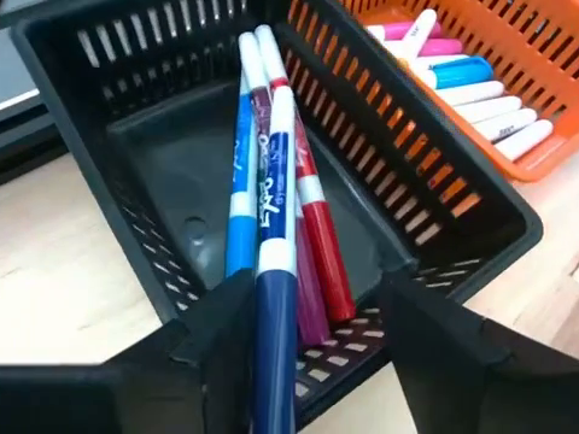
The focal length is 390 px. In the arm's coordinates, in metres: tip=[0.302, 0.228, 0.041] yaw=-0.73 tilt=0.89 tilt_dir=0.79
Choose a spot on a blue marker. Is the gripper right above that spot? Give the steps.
Blue marker: pixel (274, 345)
Where the gripper would land: (308, 318)
Error right in the image ≈ -0.013 m
Error up in the image ≈ -0.017 m
Image right, in the arm's axes = (cos(yaw), sin(yaw)) = (cos(-0.73), sin(-0.73)) = (0.745, -0.667)
Image up, in the arm's axes = (-sin(yaw), cos(yaw)) = (0.667, 0.745)
Move = error right * image right + error up * image up = -0.013 * (0.745, -0.667) + (-0.017) * (0.667, 0.745) = (-0.021, -0.004) m
Goal = tip + move = (0.302, 0.228) + (-0.021, -0.004) = (0.281, 0.224) m
Length of the move = sqrt((-0.021)^2 + (-0.004)^2) = 0.021 m
Lined up (within 0.02 m)? 0.021 >= 0.02, so no
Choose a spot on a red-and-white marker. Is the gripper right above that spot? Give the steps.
Red-and-white marker: pixel (341, 308)
Where the gripper would land: (308, 318)
Error right in the image ≈ 0.013 m
Error up in the image ≈ 0.006 m
Image right, in the arm's axes = (cos(yaw), sin(yaw)) = (cos(-0.73), sin(-0.73)) = (0.745, -0.667)
Image up, in the arm's axes = (-sin(yaw), cos(yaw)) = (0.667, 0.745)
Move = error right * image right + error up * image up = 0.013 * (0.745, -0.667) + 0.006 * (0.667, 0.745) = (0.014, -0.004) m
Goal = tip + move = (0.302, 0.228) + (0.014, -0.004) = (0.316, 0.224) m
Length of the move = sqrt(0.014^2 + (-0.004)^2) = 0.015 m
Lined up (within 0.02 m)? 0.015 < 0.02, so yes
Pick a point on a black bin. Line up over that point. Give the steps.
Black bin: pixel (132, 59)
Where the gripper would land: (308, 318)
Error right in the image ≈ -0.075 m
Error up in the image ≈ 0.106 m
Image right, in the arm's axes = (cos(yaw), sin(yaw)) = (cos(-0.73), sin(-0.73)) = (0.745, -0.667)
Image up, in the arm's axes = (-sin(yaw), cos(yaw)) = (0.667, 0.745)
Move = error right * image right + error up * image up = -0.075 * (0.745, -0.667) + 0.106 * (0.667, 0.745) = (0.015, 0.129) m
Goal = tip + move = (0.302, 0.228) + (0.015, 0.129) = (0.317, 0.357) m
Length of the move = sqrt(0.015^2 + 0.129^2) = 0.130 m
Lined up before moving (within 0.02 m)? 0.130 >= 0.02, so no
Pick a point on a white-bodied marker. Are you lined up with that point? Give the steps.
White-bodied marker: pixel (515, 145)
Where the gripper would land: (308, 318)
Error right in the image ≈ 0.108 m
Error up in the image ≈ 0.092 m
Image right, in the arm's axes = (cos(yaw), sin(yaw)) = (cos(-0.73), sin(-0.73)) = (0.745, -0.667)
Image up, in the arm's axes = (-sin(yaw), cos(yaw)) = (0.667, 0.745)
Move = error right * image right + error up * image up = 0.108 * (0.745, -0.667) + 0.092 * (0.667, 0.745) = (0.142, -0.003) m
Goal = tip + move = (0.302, 0.228) + (0.142, -0.003) = (0.444, 0.225) m
Length of the move = sqrt(0.142^2 + (-0.003)^2) = 0.142 m
Lined up (within 0.02 m)? 0.142 >= 0.02, so no
